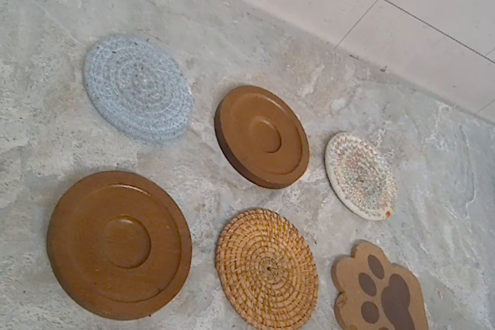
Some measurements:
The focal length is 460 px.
Q1. Does the whitish woven coaster at column 135, row 81 fit in 3 inches of space side to side?
A1. no

Q2. Looking at this photo, what's the depth of the paw coaster at column 379, row 301? Measure in inches.
A2. 18.0 inches

